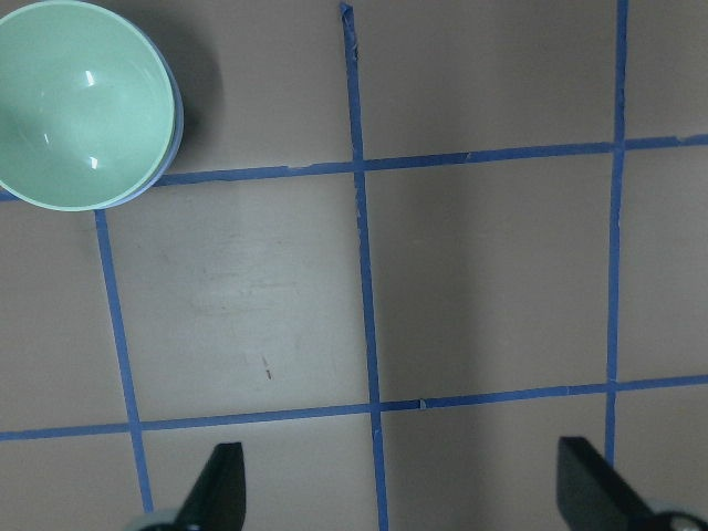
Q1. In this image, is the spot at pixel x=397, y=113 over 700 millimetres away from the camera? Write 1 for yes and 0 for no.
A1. 0

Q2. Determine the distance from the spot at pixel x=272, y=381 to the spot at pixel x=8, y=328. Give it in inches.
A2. Approximately 10.0 inches.

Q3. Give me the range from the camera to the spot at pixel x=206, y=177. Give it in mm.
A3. It's roughly 465 millimetres from the lens.

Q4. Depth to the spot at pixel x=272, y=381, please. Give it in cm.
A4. The camera is 50.6 centimetres from the spot at pixel x=272, y=381.

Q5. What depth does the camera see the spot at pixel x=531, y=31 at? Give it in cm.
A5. The depth is 44.9 centimetres.

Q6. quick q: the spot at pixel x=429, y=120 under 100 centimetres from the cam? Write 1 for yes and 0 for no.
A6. 1

